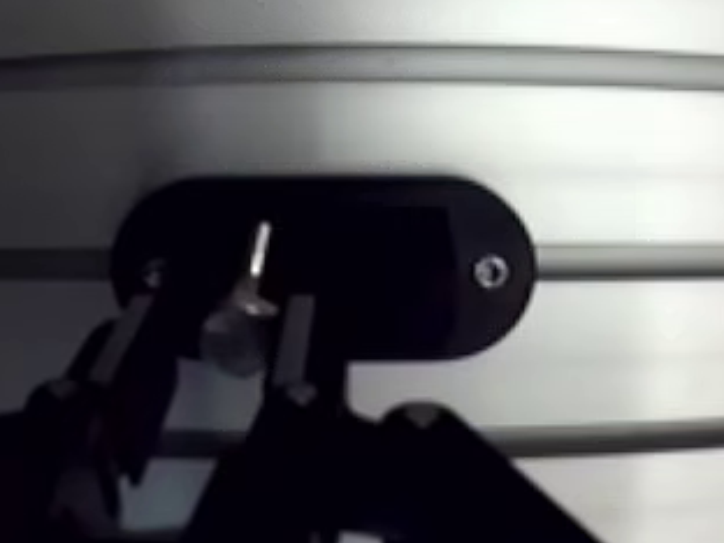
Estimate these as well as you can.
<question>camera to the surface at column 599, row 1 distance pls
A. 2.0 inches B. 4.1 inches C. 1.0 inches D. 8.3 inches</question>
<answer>D.</answer>
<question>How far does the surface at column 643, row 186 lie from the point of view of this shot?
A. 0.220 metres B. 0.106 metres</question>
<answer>A.</answer>
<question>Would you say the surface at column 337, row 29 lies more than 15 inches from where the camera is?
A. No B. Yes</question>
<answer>A.</answer>
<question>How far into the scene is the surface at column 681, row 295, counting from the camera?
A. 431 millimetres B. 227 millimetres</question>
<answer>B.</answer>
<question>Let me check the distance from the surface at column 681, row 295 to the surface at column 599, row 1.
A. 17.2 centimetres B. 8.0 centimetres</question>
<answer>B.</answer>
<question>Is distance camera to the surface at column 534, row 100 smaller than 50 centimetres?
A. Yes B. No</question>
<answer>A.</answer>
